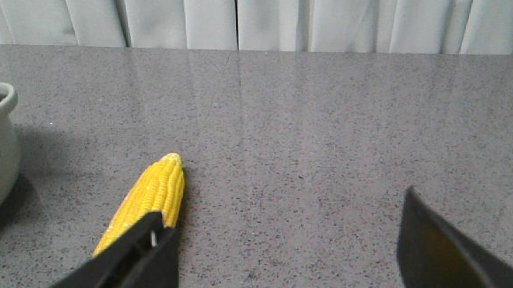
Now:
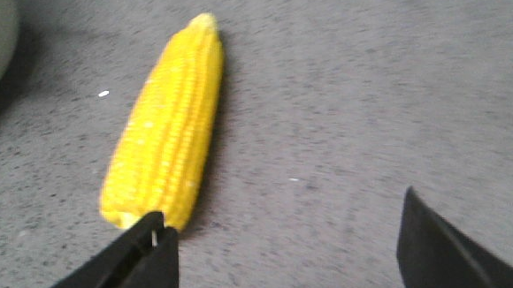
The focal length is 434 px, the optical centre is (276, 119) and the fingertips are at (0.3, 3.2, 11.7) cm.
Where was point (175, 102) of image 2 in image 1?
[147, 209]
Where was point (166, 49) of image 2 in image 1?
[142, 176]
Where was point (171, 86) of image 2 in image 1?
[144, 198]
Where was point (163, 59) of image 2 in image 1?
[138, 182]
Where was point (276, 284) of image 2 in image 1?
out of view
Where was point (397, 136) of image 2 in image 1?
[320, 235]
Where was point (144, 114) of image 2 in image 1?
[122, 218]
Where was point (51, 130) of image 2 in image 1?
[36, 246]
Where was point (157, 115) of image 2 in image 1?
[133, 217]
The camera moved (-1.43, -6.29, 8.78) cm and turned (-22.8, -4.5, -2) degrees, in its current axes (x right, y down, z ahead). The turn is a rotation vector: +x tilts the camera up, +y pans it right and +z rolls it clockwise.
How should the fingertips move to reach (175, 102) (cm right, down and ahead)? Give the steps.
Match in image 1: (147, 209)
Lens distortion: small
Without the rotation = (147, 209) rotated by (22.8, 4.5, 2) degrees = (184, 30)
Disparity in y = 30 - 102 = -72 px
Pixels from centre = 30 - 119 = -89 px
Depth = (focal length * move down - pixels from centre * move ahead) / disparity = (434 * (-6.29) - (-89) * 8.78) / (-72) = (-2729.86 - (-781.42)) / (-72) = -1948.44 / (-72) = 27.1 cm
Right of the camera = (x - centre x) * depth / focal length = (175 - 276) * 27.1 / 434 = -6.3 cm
Down from the camera = (y - centre y) * depth / focal length = (102 - 119) * 27.1 / 434 = -1.1 cm
From the fingertips = (right, down, depth) - fingertips = (-6.3, -1.1, 27.1) - (0.3, 3.2, 11.7) = (-6.6, -4.3, 15.4) cm
Is that point where the fingertips would close? no
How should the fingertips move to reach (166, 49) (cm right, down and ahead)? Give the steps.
Match in image 1: (142, 176)
Lens distortion: small
Without the rotation = (142, 176) rotated by (22.8, 4.5, 2) degrees = (177, -4)
Disparity in y = -4 - 49 = -53 px
Pixels from centre = -4 - 119 = -123 px
Depth = (focal length * move down - pixels from centre * move ahead) / disparity = (434 * (-6.29) - (-123) * 8.78) / (-53) = (-2729.86 - (-1079.94)) / (-53) = -1649.92 / (-53) = 31.1 cm
Right of the camera = (x - centre x) * depth / focal length = (166 - 276) * 31.1 / 434 = -7.9 cm
Down from the camera = (y - centre y) * depth / focal length = (49 - 119) * 31.1 / 434 = -5.0 cm
From the fingertips = (right, down, depth) - fingertips = (-7.9, -5.0, 31.1) - (0.3, 3.2, 11.7) = (-8.2, -8.2, 19.4) cm
Is that point where the fingertips would close? no
